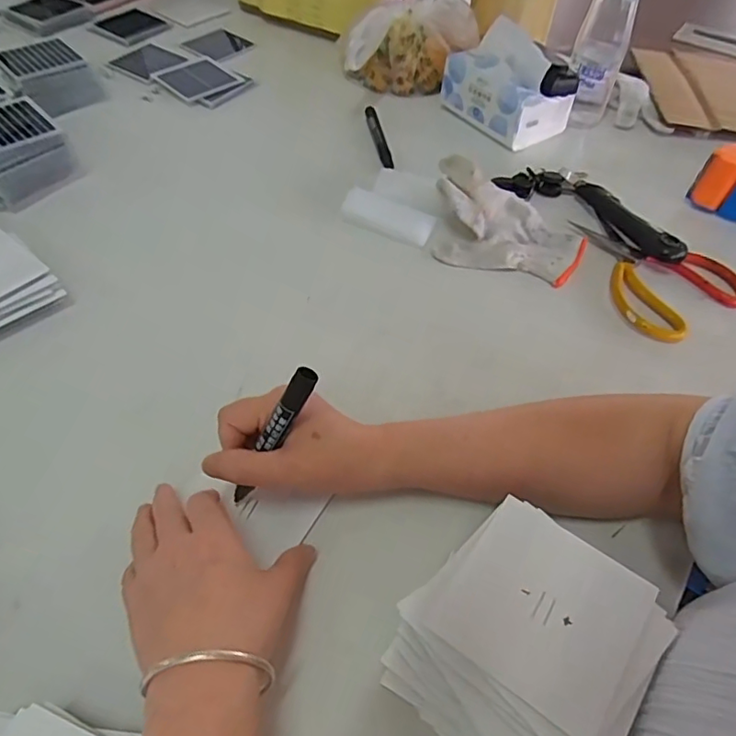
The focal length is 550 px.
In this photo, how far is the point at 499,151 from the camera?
27.35 inches

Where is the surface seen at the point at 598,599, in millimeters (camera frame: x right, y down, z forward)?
(118, 119, 272)

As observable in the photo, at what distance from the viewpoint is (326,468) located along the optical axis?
1.135ft

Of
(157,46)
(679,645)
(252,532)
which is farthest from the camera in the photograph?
(157,46)

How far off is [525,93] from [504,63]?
0.07 metres

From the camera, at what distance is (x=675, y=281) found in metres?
0.55

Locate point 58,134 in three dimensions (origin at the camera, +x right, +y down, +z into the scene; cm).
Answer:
(-31.2, -23.3, 58.2)

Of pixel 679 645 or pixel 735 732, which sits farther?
pixel 679 645

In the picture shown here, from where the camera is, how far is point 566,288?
539 mm

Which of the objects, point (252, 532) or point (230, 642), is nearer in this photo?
point (230, 642)

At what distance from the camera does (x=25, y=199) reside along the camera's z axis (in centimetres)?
58.1

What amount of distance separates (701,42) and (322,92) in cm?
64.4

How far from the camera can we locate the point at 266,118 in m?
0.72

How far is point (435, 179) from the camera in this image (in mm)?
614

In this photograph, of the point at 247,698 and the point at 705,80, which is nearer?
the point at 247,698

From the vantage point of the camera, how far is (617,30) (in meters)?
0.70

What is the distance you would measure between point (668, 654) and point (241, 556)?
0.747 feet

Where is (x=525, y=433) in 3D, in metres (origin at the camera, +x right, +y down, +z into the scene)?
(0.105, 0.044, 0.362)

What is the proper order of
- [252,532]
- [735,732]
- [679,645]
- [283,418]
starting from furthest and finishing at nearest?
[252,532], [283,418], [679,645], [735,732]

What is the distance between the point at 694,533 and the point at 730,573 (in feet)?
0.09

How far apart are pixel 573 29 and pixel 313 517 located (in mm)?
1115

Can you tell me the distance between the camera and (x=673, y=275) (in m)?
0.55

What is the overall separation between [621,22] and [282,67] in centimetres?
43.3
